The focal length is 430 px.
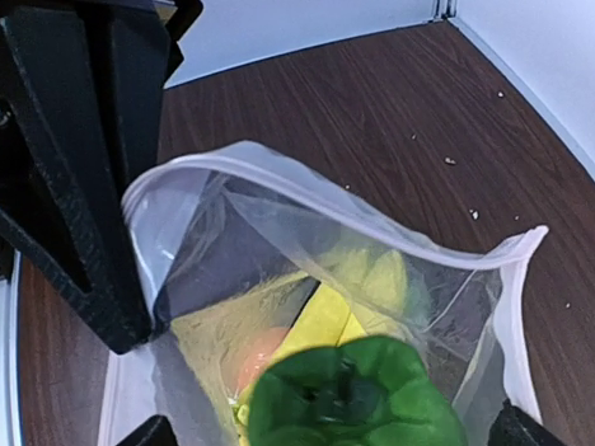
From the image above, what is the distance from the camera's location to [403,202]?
0.45 metres

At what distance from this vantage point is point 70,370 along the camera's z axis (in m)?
0.38

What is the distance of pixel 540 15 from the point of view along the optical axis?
1.526ft

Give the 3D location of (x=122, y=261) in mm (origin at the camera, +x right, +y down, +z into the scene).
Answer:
(-37, 8, 86)

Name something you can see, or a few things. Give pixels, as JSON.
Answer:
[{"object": "green pepper", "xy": [352, 416]}]

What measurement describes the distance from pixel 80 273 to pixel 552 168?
51.0 cm

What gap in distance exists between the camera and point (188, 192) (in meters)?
0.09

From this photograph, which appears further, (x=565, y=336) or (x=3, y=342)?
(x=3, y=342)

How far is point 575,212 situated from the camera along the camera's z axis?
1.363 feet

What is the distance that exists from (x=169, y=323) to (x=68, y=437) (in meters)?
0.37

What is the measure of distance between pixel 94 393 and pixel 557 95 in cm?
65.6

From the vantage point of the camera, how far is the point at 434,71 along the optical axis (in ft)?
1.85

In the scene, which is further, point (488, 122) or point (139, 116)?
point (488, 122)

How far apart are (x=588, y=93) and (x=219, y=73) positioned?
0.51 metres

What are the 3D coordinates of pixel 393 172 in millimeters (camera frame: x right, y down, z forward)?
(107, -57, 473)

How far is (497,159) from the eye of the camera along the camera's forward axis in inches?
18.42

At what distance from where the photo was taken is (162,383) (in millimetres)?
95

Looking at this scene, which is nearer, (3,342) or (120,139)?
(120,139)
